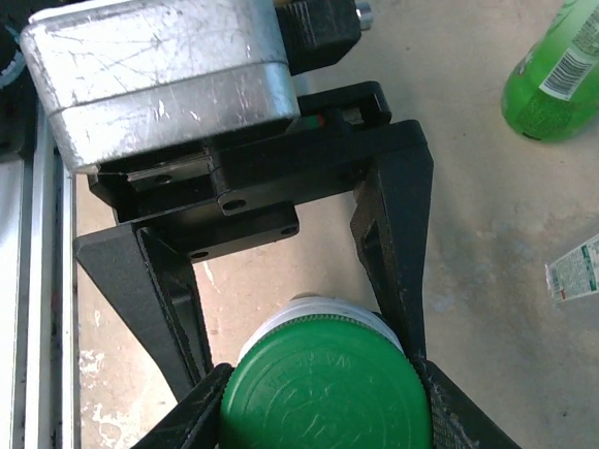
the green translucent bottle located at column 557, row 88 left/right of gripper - Right.
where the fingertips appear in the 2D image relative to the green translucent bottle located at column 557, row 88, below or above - Below.
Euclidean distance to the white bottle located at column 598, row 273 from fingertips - 197 mm.
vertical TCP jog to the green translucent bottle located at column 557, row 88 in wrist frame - Up 42 mm.
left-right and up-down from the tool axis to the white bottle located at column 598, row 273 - Right 150 mm, then down 42 mm.
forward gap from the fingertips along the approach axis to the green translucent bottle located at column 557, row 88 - 215 mm.
